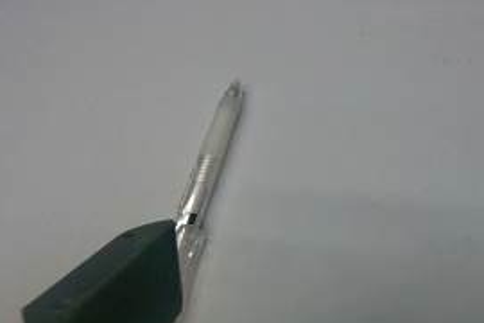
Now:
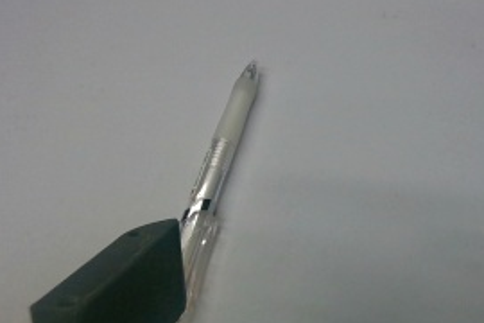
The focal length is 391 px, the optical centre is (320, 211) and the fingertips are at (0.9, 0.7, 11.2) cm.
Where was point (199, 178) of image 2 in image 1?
[185, 193]
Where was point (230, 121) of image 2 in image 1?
[215, 138]
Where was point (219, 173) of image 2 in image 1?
[205, 188]
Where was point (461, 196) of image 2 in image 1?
[449, 205]
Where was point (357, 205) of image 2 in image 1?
[342, 215]
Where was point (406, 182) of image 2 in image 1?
[391, 192]
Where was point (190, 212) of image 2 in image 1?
[178, 226]
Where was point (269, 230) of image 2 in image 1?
[254, 242]
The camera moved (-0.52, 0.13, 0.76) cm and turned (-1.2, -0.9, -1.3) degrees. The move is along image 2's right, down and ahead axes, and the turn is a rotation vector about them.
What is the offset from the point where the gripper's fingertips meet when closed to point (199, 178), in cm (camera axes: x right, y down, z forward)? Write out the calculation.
Match in image 1: (185, 193)
Lens distortion: small
Corrected for the turn = (185, 193) rotated by (1.2, 0.9, 1.3) degrees = (192, 182)
Disparity in x = 192 - 199 = -7 px, too small to triangulate
Estimated depth: about 17.4 cm
Right of the camera = (x - centre x) * depth / focal length = (199 - 320) * 17.4 / 391 = -5.4 cm
Down from the camera = (y - centre y) * depth / focal length = (178 - 211) * 17.4 / 391 = -1.5 cm
From the fingertips = (right, down, depth) - fingertips = (-5.4, -1.5, 17.4) - (0.9, 0.7, 11.2) = (-6.3, -2.2, 6.2) cm
Would the fingertips close on that exact spot? no
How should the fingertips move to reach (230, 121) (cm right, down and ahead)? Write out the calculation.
Match in image 1: (215, 138)
Lens distortion: small
Corrected for the turn = (215, 138) rotated by (1.2, 0.9, 1.3) degrees = (223, 128)
Disparity in x = 223 - 230 = -7 px, too small to triangulate
Estimated depth: about 18.7 cm
Right of the camera = (x - centre x) * depth / focal length = (230 - 320) * 18.7 / 391 = -4.3 cm
Down from the camera = (y - centre y) * depth / focal length = (121 - 211) * 18.7 / 391 = -4.3 cm
From the fingertips = (right, down, depth) - fingertips = (-4.3, -4.3, 18.7) - (0.9, 0.7, 11.2) = (-5.2, -5.0, 7.5) cm
Would the fingertips close on that exact spot? no
